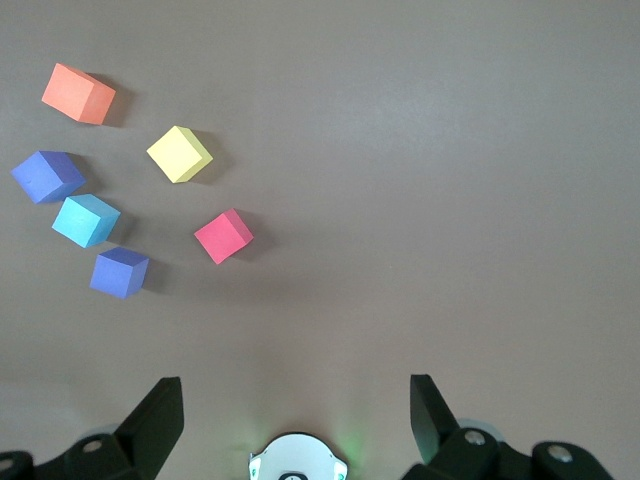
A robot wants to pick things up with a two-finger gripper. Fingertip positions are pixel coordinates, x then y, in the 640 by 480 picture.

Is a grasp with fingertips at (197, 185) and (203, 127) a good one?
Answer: No

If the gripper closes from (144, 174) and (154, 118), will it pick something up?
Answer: No

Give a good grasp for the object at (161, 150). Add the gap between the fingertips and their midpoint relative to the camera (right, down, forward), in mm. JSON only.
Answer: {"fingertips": [[163, 131], [202, 176]], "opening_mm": 90, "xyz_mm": [-219, -138, 608]}

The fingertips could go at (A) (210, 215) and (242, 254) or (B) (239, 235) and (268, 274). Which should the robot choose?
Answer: A

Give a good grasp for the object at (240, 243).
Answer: [[209, 214], [242, 255]]

